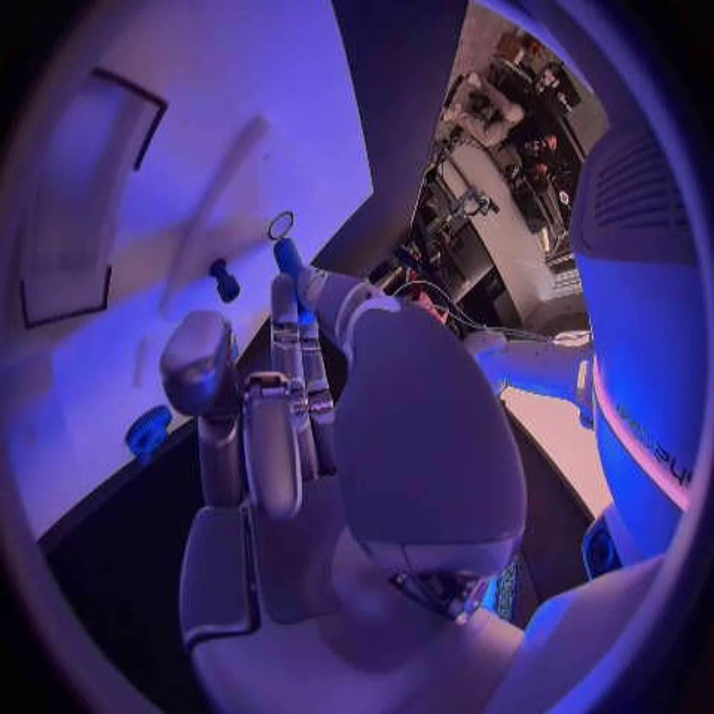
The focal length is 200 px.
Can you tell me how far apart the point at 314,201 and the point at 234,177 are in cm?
8.0

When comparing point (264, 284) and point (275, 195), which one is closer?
point (275, 195)

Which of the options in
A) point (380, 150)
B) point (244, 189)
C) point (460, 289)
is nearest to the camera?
point (244, 189)

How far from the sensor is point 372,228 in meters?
0.31

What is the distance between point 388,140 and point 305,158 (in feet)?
0.31

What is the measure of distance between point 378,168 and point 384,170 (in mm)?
16

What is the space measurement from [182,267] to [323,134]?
105mm

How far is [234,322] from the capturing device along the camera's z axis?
18.6 centimetres

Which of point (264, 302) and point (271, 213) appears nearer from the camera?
point (271, 213)

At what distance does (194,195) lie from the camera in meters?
0.06

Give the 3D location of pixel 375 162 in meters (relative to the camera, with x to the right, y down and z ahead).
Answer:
(0.023, -0.151, 0.159)

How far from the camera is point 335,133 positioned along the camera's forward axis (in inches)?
3.89

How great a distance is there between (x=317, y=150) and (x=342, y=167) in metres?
0.04

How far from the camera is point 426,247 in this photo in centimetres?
50.9

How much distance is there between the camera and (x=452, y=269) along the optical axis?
1177 mm

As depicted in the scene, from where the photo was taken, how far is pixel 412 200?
0.33m

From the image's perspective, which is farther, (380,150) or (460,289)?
(460,289)

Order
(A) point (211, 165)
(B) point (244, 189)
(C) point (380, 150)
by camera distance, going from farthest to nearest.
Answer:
(C) point (380, 150) > (B) point (244, 189) > (A) point (211, 165)

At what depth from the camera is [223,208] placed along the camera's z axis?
82 mm

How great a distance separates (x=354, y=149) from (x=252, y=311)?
16.6cm

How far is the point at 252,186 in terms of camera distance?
0.287 feet

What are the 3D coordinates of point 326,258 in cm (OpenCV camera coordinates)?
(-3.5, -10.9, 26.4)

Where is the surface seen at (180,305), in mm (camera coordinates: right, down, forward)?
(-113, -27, 101)
